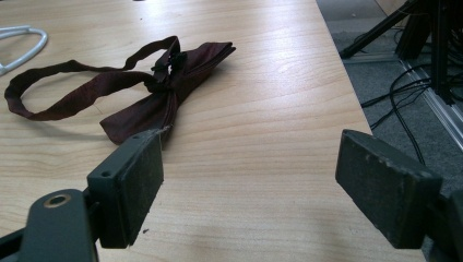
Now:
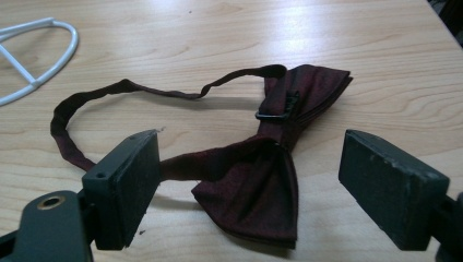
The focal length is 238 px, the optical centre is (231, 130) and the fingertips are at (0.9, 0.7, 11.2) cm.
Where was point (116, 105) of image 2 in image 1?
[65, 81]
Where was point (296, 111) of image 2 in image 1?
[185, 68]
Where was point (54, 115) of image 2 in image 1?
[9, 84]
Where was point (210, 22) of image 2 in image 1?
[155, 25]
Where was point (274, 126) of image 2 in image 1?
[162, 73]
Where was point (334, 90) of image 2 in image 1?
[217, 54]
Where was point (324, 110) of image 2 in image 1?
[209, 69]
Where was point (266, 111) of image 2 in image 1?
[159, 65]
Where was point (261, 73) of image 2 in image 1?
[166, 45]
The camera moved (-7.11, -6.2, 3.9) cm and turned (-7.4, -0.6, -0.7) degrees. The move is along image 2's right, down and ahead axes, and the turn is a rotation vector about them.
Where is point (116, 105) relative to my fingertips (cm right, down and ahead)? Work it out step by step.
In image 1: (65, 81)
Lens distortion: small
Without the rotation = (65, 81) rotated by (7.4, 0.6, 0.7) degrees = (64, 46)
Disparity in y = 46 - 105 = -59 px
Pixels from centre = 46 - 130 = -84 px
Depth = (focal length * move down - pixels from centre * move ahead) / disparity = (238 * (-6.2) - (-84) * 3.9) / (-59) = (-1475.6 - (-327.6)) / (-59) = -1148 / (-59) = 19.5 cm
Right of the camera = (x - centre x) * depth / focal length = (116 - 231) * 19.5 / 238 = -9.4 cm
Down from the camera = (y - centre y) * depth / focal length = (105 - 130) * 19.5 / 238 = -2.0 cm
Offset = (right, down, depth) - fingertips = (-9.4, -2.0, 19.5) - (0.9, 0.7, 11.2) = (-10.3, -2.7, 8.3) cm
If I closed now, would that point be between the fingertips? no
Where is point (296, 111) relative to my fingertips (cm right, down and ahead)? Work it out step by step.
In image 1: (185, 68)
Lens distortion: small
Without the rotation = (185, 68) rotated by (7.4, 0.6, 0.7) degrees = (187, 33)
Disparity in x = 187 - 296 = -109 px
Pixels from centre = 187 - 231 = -44 px
Depth = (focal length * move right - pixels from centre * move ahead) / disparity = (238 * (-7.11) - (-44) * 3.9) / (-109) = (-1692.18 - (-171.6)) / (-109) = -1520.58 / (-109) = 14.0 cm
Right of the camera = (x - centre x) * depth / focal length = (296 - 231) * 14.0 / 238 = 3.8 cm
Down from the camera = (y - centre y) * depth / focal length = (111 - 130) * 14.0 / 238 = -1.1 cm
Offset = (right, down, depth) - fingertips = (3.8, -1.1, 14.0) - (0.9, 0.7, 11.2) = (2.9, -1.8, 2.8) cm
If I closed now, would that point be between the fingertips? no
